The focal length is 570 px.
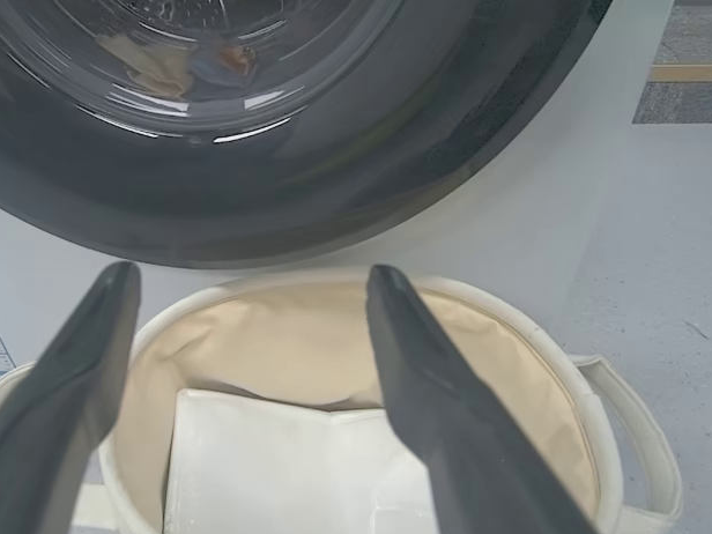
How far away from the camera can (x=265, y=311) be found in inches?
18.19

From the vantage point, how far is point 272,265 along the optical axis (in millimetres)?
478

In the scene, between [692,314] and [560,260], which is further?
[692,314]

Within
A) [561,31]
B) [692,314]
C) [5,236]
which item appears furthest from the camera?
[692,314]

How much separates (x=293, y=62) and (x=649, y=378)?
1.761ft

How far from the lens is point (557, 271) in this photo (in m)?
0.500

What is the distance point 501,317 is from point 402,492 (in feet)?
0.528

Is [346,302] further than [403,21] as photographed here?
Yes

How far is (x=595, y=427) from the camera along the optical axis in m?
0.353

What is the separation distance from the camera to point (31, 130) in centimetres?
34.6

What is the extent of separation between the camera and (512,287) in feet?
1.668

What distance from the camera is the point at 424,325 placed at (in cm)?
8.7

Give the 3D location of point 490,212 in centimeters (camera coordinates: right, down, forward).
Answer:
(10.2, -4.3, 45.3)

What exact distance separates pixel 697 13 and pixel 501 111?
1.133m

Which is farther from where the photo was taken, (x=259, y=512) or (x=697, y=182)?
(x=697, y=182)

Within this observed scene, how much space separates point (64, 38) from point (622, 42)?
38.5cm

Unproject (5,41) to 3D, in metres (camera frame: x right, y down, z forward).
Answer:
(-0.240, -0.154, 0.344)

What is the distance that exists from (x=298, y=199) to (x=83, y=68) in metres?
0.193

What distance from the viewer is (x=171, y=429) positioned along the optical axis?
17.16 inches

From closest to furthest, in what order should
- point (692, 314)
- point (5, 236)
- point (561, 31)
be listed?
point (561, 31) → point (5, 236) → point (692, 314)

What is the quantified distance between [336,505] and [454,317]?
0.174 meters

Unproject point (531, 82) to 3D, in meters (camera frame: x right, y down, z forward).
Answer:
(0.101, -0.108, 0.338)

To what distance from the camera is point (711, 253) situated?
86.3cm
